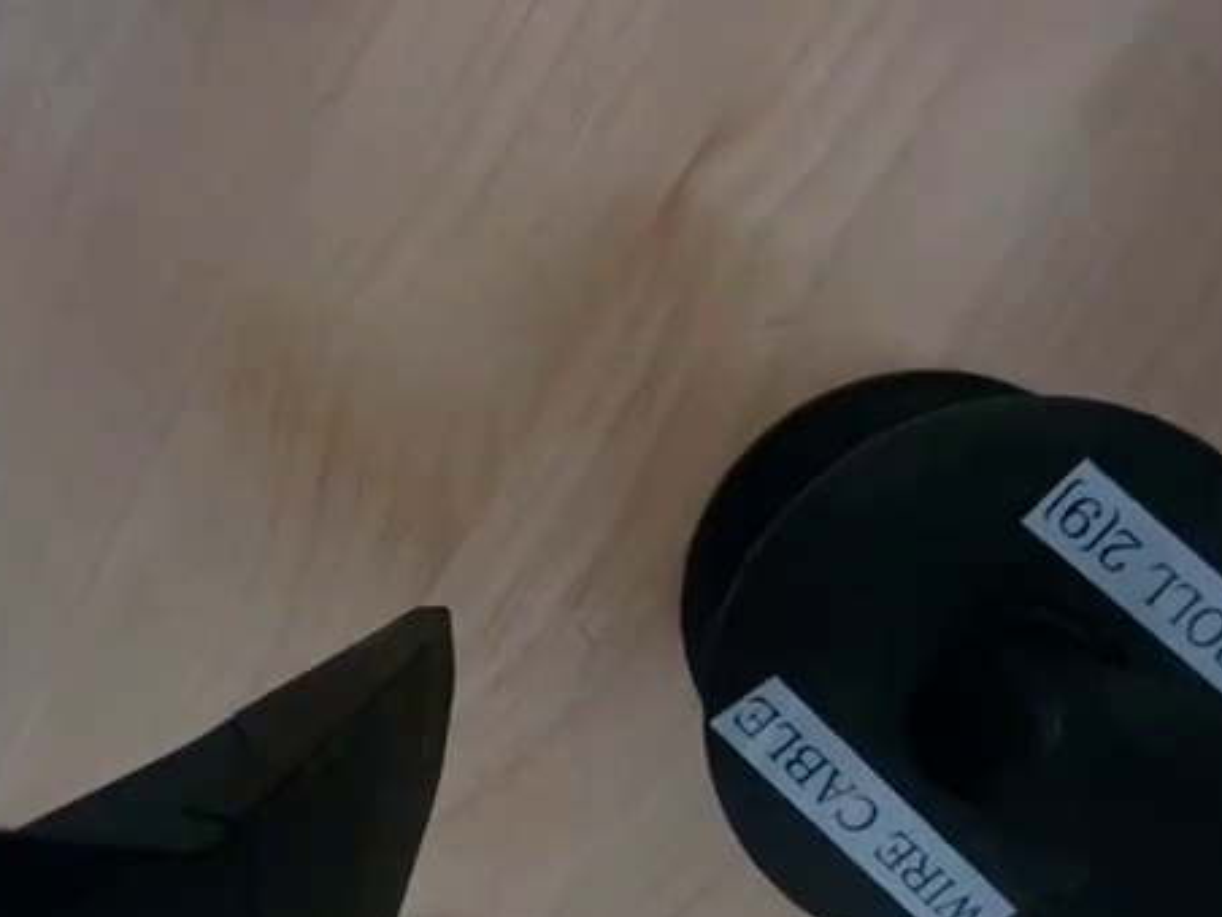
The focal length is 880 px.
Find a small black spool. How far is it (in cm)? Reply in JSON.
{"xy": [874, 577], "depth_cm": 9.1}
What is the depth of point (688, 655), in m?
0.123
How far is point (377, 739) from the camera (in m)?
0.080
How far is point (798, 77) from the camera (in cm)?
11.0
